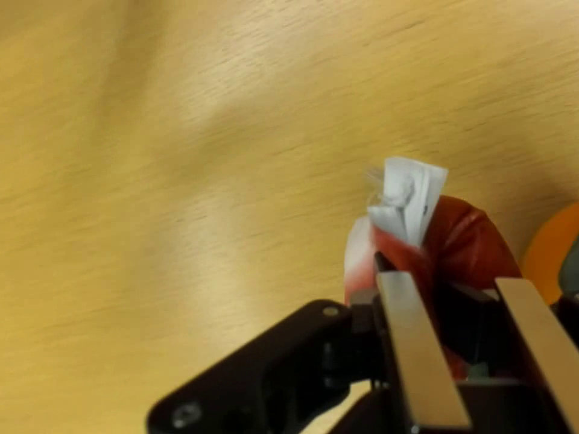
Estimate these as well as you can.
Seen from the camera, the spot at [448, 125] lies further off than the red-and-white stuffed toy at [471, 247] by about eleven centimetres.
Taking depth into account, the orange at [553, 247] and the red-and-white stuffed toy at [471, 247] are eleven centimetres apart.
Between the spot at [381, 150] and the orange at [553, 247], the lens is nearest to the orange at [553, 247].
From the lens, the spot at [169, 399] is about nine centimetres away.
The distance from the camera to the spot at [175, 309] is thirty-six centimetres.
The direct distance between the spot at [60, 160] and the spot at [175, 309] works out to sixteen centimetres.
